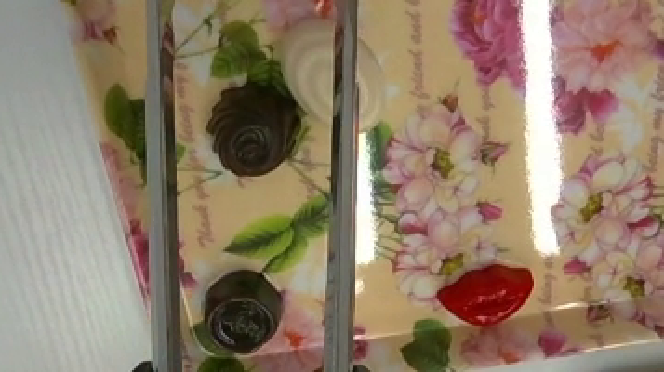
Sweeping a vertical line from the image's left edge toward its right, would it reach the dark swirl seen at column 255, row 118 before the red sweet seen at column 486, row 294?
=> Yes
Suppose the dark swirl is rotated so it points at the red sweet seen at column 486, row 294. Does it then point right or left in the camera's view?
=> Right
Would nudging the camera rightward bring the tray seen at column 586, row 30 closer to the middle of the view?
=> Yes
